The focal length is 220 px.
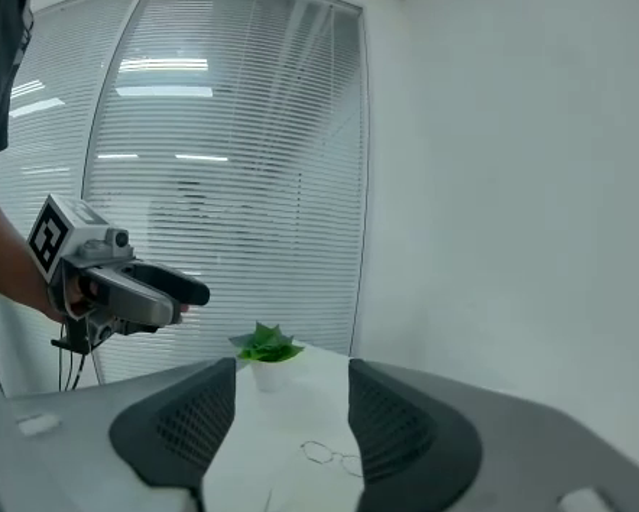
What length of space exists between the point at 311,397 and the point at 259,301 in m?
0.400

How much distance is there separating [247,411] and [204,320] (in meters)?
0.416

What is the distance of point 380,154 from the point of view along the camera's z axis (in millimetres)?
865

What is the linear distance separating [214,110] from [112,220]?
54.7 cm

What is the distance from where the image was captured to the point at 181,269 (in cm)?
67.3

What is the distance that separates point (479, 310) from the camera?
2.274 feet

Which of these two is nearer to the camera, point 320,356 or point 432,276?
point 320,356

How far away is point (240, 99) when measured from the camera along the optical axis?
0.669 metres

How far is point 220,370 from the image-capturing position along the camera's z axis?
0.268 ft

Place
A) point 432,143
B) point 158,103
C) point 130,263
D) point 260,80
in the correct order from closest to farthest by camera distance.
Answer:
point 130,263 < point 158,103 < point 260,80 < point 432,143

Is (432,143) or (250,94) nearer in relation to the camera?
(250,94)

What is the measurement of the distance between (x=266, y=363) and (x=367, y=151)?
2.801ft

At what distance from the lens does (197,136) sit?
2.090ft

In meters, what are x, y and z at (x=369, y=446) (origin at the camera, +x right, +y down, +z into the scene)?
(0.022, 0.076, 0.072)

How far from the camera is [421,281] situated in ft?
2.969

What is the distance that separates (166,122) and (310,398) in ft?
3.236

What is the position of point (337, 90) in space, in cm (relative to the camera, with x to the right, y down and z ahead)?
(9.2, -69.6, 79.3)

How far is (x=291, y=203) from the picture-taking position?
0.784 meters

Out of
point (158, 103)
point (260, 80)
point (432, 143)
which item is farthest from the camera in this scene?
point (432, 143)

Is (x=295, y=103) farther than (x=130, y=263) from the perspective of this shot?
Yes

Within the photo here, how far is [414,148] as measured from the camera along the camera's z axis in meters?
0.897

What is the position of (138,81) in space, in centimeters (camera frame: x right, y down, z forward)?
(-66.5, -66.7, 51.9)

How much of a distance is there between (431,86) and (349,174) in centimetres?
62.1
